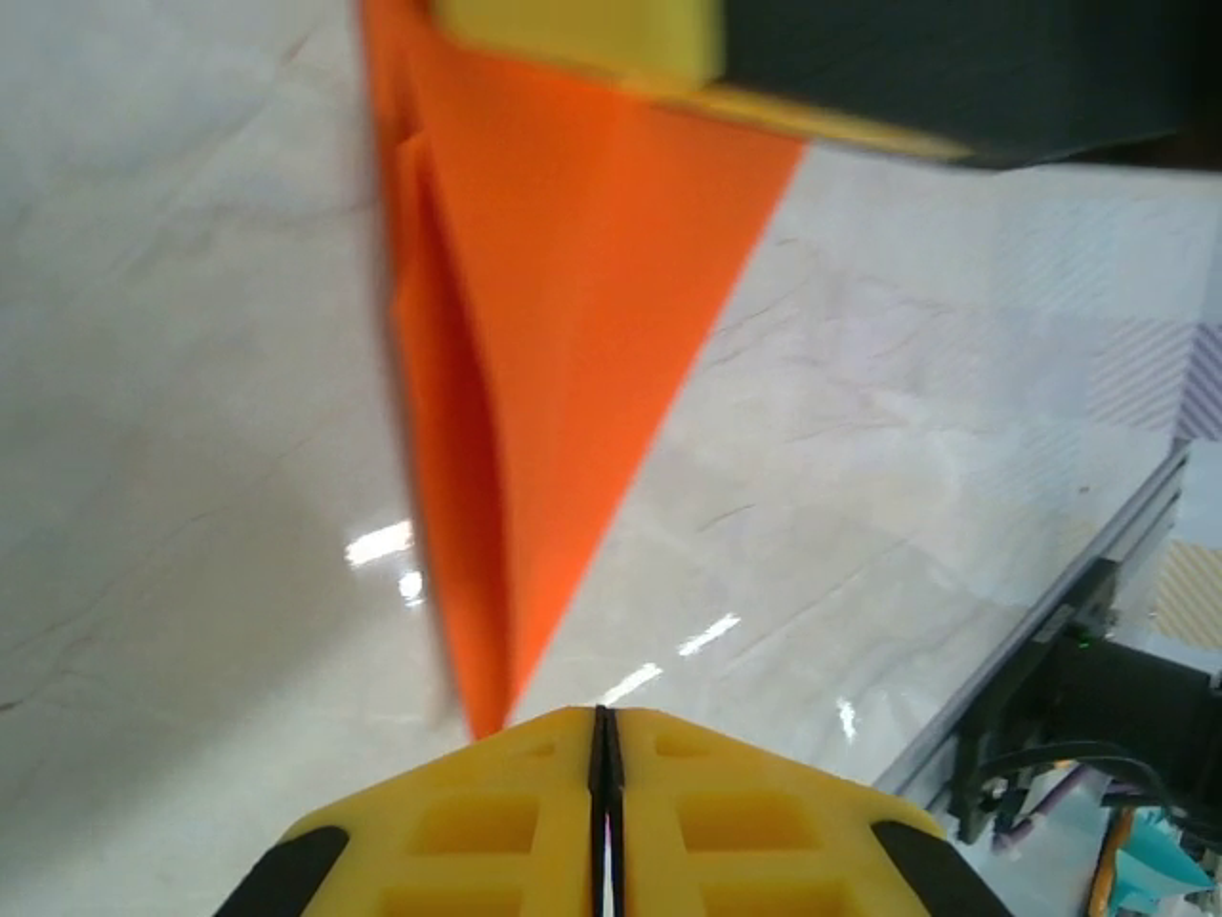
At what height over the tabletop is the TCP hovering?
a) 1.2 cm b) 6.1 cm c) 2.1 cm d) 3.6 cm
d
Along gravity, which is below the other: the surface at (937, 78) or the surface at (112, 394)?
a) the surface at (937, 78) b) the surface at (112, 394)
b
